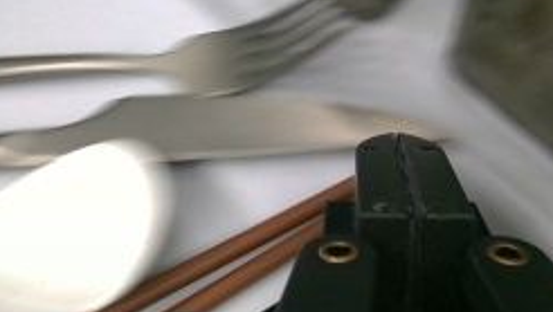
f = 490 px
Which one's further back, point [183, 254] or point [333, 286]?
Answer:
Point [183, 254].
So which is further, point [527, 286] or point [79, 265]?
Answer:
Point [79, 265].
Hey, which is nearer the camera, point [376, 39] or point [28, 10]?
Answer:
Point [376, 39].
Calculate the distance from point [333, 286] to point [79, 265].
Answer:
~80 millimeters.
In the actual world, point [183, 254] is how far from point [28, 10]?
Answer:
~104 millimeters.
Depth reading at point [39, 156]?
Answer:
~148 millimeters.
